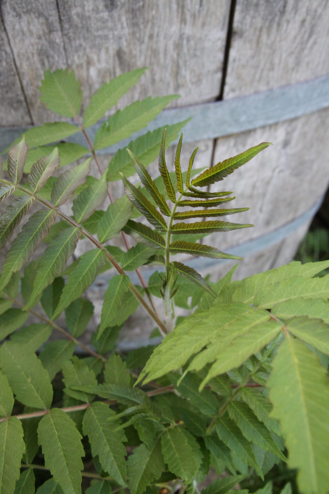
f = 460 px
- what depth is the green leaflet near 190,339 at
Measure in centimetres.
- Approx. 29 centimetres.
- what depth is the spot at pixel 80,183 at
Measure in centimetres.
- Approx. 36 centimetres.
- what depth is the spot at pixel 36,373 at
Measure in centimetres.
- Approx. 39 centimetres.
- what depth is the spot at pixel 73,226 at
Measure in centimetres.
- Approx. 36 centimetres.
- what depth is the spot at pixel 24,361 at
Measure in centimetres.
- Approx. 39 centimetres.
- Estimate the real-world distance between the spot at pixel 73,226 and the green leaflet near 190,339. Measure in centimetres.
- Approx. 13 centimetres.
